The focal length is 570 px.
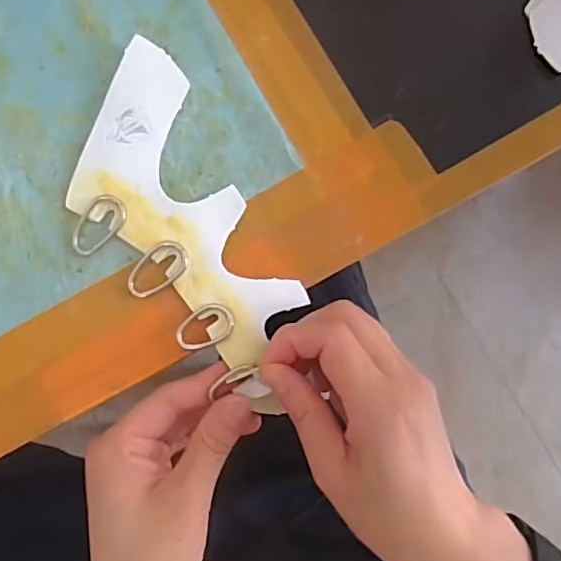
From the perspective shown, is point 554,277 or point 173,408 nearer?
point 173,408

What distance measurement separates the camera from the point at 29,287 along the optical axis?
10.77 inches

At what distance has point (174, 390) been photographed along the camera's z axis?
10.78 inches

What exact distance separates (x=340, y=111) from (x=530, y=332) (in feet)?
3.033

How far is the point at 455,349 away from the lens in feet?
3.497

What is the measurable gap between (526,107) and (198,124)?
179 millimetres

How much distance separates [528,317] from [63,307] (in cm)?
100.3

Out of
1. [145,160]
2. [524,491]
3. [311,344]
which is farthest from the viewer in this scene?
[524,491]

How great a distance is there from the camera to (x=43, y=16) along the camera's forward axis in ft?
0.940

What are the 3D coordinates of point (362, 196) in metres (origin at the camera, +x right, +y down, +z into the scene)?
(0.041, -0.044, 0.302)

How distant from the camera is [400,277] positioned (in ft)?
3.432

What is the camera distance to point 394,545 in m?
0.263

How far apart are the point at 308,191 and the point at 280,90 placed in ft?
0.188

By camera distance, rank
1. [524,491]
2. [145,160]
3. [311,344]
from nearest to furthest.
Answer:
[311,344] → [145,160] → [524,491]

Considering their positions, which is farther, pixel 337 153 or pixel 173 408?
pixel 337 153

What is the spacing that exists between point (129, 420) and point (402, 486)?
12.4 centimetres

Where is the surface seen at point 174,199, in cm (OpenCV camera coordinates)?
(-5.6, -4.2, 28.9)

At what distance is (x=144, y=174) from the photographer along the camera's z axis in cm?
28.5

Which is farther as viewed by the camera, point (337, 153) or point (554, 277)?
point (554, 277)

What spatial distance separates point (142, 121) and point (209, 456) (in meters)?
0.170

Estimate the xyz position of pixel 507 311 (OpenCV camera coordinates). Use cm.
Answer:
(40.0, 5.3, 110.1)

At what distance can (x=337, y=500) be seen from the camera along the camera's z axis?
0.870 ft

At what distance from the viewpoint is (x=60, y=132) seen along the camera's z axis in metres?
0.281
